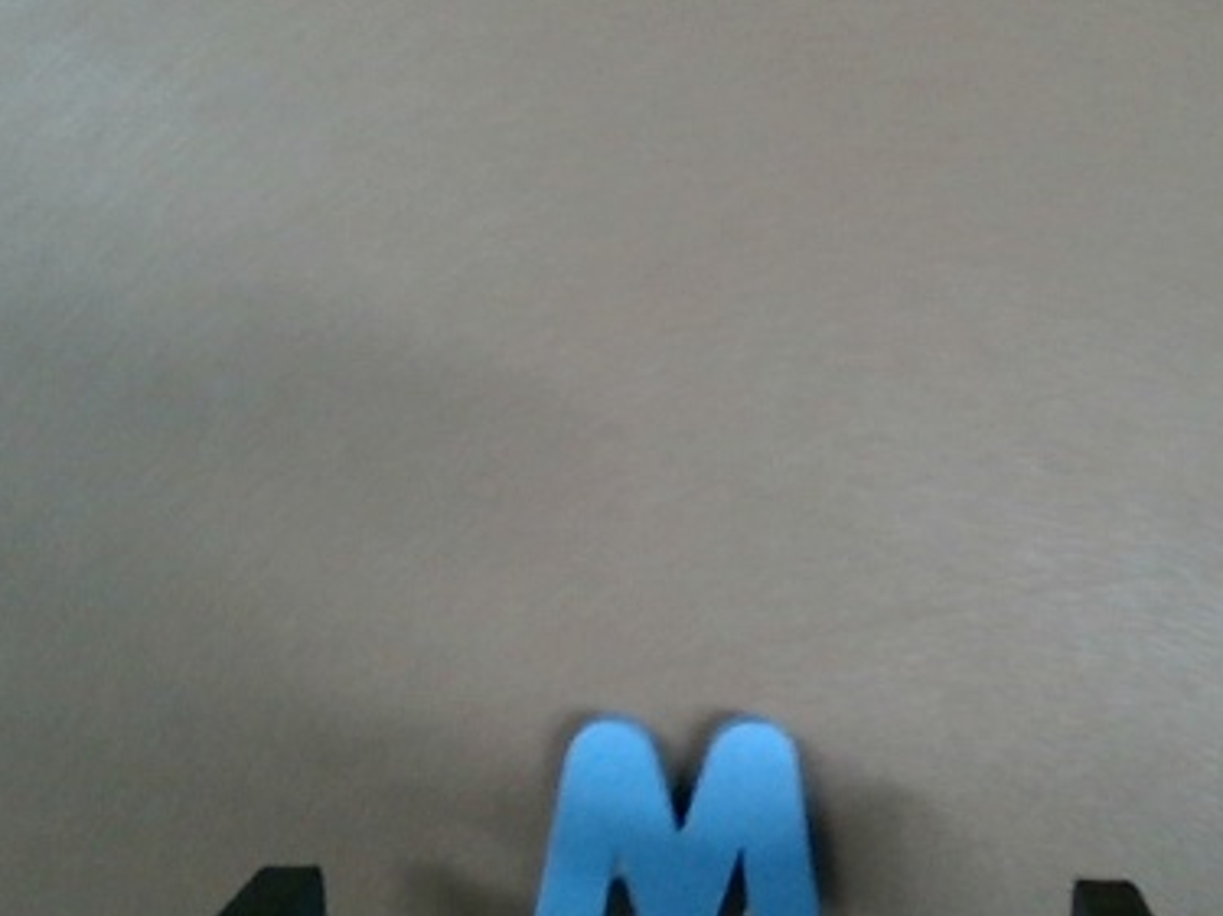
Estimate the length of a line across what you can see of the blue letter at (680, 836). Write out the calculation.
Physical size: about 3.4 cm
Endpoints: (552, 836), (807, 836)
Size in pixels = 807 - 552 = 255 px
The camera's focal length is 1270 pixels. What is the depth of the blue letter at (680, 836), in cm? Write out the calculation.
Depth = focal length * physical size / size in pixels = 1270 * 3.4 / 255 = 16.9 cm
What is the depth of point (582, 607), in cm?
17.5
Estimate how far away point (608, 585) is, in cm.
17.6
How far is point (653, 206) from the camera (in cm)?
17.8
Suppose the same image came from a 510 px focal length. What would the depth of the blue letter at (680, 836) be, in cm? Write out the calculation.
Depth = focal length * physical size / size in pixels = 510 * 3.4 / 255 = 6.8 cm
